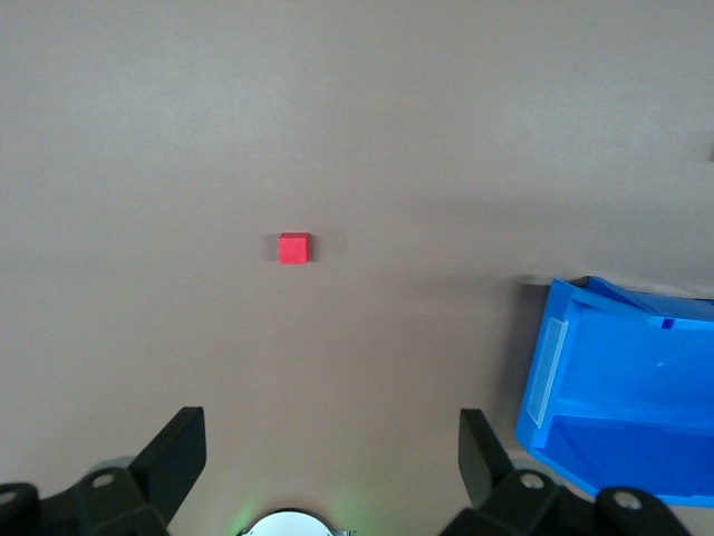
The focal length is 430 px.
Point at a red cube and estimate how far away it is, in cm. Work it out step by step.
Position in the image: (293, 245)
Edge pixels: (293, 232), (293, 264)
Apparent span = 264 − 232 = 32 px
Physical span ≈ 4.0 cm
Distance = focal length × physical span ÷ apparent span = 430 × 4.0 ÷ 32 = 53.8 cm
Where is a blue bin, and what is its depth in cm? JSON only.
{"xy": [618, 407], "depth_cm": 64.2}
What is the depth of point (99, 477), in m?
0.104
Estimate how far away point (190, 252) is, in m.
0.579
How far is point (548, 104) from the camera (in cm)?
53.5
